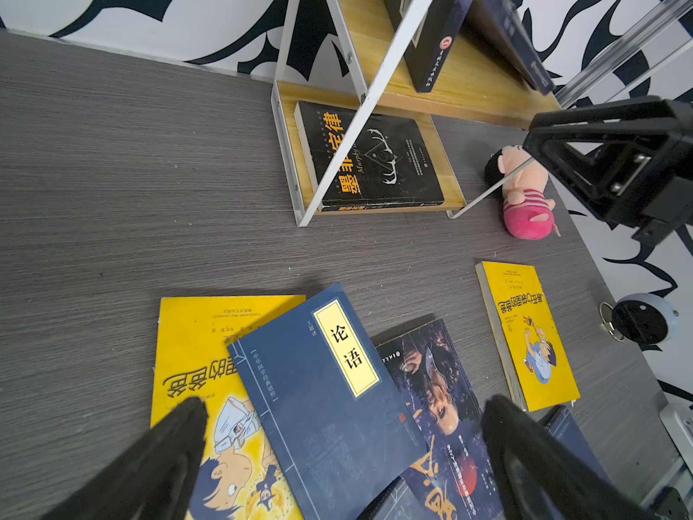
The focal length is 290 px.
Suppose a detector swapped the horizontal pixel positions of the yellow book at [241, 490] and the black book at [386, 176], with x growing rightward. Would the x-value it gives the black book at [386, 176] be too large or too small? Too small
A sideways reach starts at the black book at [386, 176] and ends at the yellow book at [241, 490]. Which image direction is that, left or right? Left
Cutting a taut straight cable from the camera to each object, which object, the yellow book at [241, 490] or the black book at [386, 176], gets the longer cable? The black book
First claim: the black book at [386, 176] is closer to the camera than the yellow book at [241, 490]. Second claim: the yellow book at [241, 490] is closer to the camera than the black book at [386, 176]. Which should be rejected, the first claim or the second claim? The first claim
